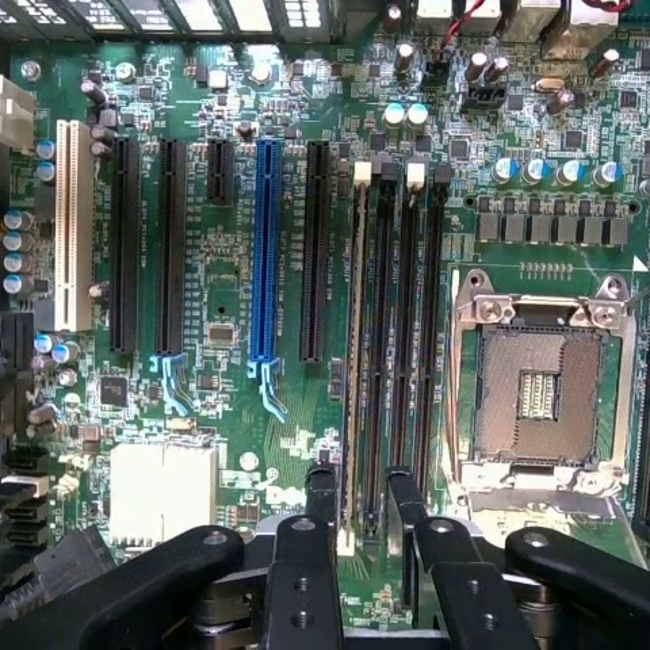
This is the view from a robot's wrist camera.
To make the ram at pixel (354, 339)'s bounding box enclose the bare processor socket at pixel (539, 393) as well, do you extend it on the right or left side? Return JSON.
Answer:
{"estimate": "right"}
If you widened the canvas to add room next to the bare processor socket at pixel (539, 393) on the side away from the ram at pixel (354, 339), which edge would you extend, left or right? Return JSON.
Answer:
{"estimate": "right"}
